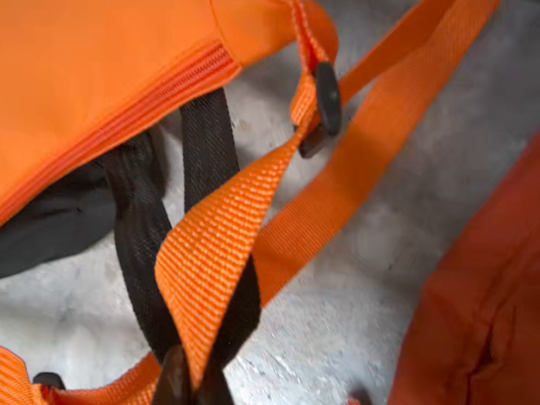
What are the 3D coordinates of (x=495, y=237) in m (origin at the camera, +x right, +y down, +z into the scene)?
(0.087, 0.011, 0.175)

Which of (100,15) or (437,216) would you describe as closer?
(100,15)

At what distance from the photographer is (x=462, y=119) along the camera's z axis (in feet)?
0.674

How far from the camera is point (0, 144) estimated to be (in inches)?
5.49

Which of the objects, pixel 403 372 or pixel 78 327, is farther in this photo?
pixel 78 327

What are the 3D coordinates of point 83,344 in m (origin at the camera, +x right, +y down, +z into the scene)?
(-0.117, 0.084, 0.219)

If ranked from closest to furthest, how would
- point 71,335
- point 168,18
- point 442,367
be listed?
1. point 168,18
2. point 442,367
3. point 71,335

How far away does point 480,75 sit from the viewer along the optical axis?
0.206 meters

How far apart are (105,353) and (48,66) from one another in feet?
0.535

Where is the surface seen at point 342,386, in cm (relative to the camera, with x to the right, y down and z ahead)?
(3.1, 8.2, 20.1)

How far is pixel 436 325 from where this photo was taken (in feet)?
0.582

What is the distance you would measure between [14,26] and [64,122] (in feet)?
0.174

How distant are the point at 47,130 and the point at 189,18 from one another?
7.3cm

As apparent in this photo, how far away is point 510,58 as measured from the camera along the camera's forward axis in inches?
8.06

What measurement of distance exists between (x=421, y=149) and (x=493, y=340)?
83mm

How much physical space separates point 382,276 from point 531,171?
73 millimetres

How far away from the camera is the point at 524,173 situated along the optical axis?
17.2 centimetres

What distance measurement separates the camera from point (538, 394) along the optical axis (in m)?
0.173

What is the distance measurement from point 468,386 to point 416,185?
8.2 centimetres

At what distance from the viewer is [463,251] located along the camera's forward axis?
179 mm

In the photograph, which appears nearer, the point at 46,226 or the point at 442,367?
the point at 442,367

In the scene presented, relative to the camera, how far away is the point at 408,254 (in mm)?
203

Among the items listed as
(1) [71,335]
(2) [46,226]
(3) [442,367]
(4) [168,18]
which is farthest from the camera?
(1) [71,335]
